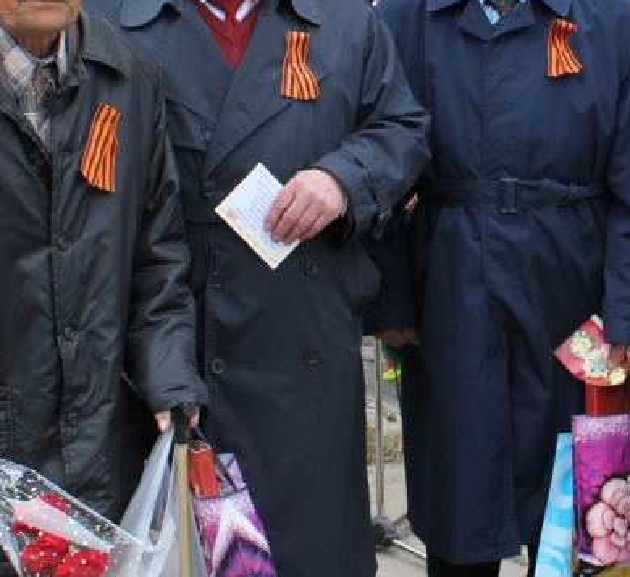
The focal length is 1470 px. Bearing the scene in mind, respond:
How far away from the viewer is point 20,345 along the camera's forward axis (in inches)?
101

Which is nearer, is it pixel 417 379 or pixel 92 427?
pixel 92 427

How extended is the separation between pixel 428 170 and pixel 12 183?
1035 mm

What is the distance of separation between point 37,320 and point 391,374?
1967 millimetres

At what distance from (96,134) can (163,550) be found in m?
0.74

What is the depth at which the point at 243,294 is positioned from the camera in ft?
9.56

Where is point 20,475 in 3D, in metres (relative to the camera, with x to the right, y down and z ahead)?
(-0.50, 0.32, 2.57)

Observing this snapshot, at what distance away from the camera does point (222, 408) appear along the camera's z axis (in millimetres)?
2935

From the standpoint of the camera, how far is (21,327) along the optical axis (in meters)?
2.55

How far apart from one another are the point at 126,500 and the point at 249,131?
746 mm

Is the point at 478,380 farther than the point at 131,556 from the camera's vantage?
Yes

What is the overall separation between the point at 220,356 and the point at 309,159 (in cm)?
43

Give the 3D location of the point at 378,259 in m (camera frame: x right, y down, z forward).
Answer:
(0.14, -0.06, 3.27)

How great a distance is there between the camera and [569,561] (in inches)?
121

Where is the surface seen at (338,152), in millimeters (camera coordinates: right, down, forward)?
(47, -270, 2914)

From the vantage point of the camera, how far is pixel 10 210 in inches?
99.7

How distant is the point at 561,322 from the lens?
3159 millimetres

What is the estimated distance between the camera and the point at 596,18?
10.3ft

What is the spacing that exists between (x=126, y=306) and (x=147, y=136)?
31 cm

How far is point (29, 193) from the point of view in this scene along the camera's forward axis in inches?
100
